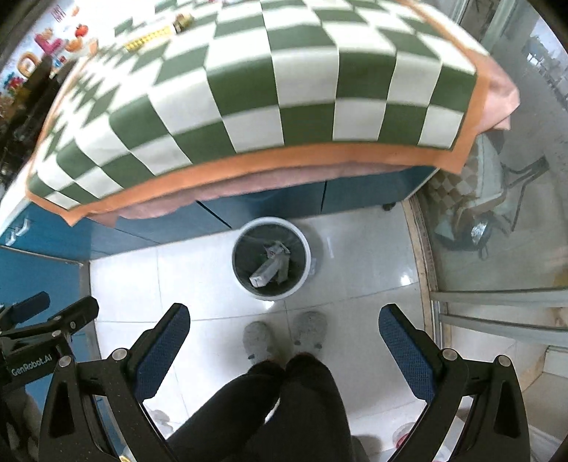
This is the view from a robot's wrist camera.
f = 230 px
Does the spot at pixel (x=291, y=50) or the spot at pixel (x=366, y=312) sit farther from the camera? Use a full sentence. In this photo, of the spot at pixel (x=291, y=50) and the spot at pixel (x=366, y=312), the more distant one is the spot at pixel (x=366, y=312).
Does the spot at pixel (x=416, y=335) or the spot at pixel (x=216, y=308) sit farther from the camera? Use a full sentence. In this photo, of the spot at pixel (x=416, y=335) and the spot at pixel (x=216, y=308), the more distant one is the spot at pixel (x=216, y=308).
From where this photo was taken, how far away is the spot at pixel (x=417, y=263)? [cm] Use a full sentence. The picture puts the spot at pixel (x=417, y=263) at a depth of 85.5 centimeters.
